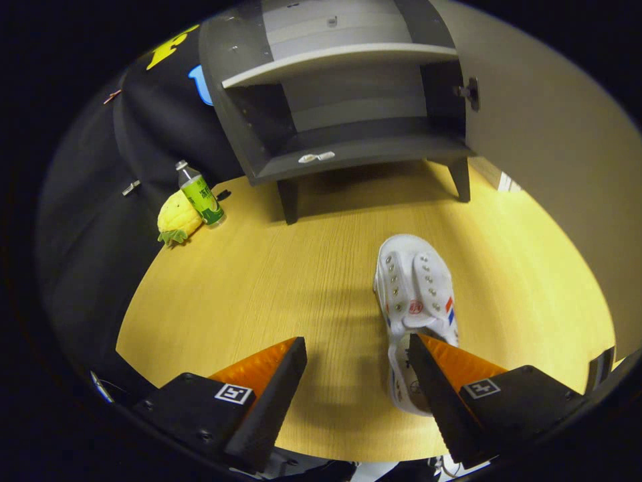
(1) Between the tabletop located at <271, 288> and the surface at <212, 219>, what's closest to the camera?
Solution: The tabletop located at <271, 288>
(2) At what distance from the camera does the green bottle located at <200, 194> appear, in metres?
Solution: Approximately 0.431 m
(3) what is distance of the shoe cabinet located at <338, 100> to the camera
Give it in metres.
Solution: Approximately 0.431 m
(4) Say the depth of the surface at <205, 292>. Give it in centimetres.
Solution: Approximately 34.2 cm
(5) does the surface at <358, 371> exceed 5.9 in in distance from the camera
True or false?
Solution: True
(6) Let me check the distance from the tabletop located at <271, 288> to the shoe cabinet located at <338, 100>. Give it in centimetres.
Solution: Approximately 49.5 cm
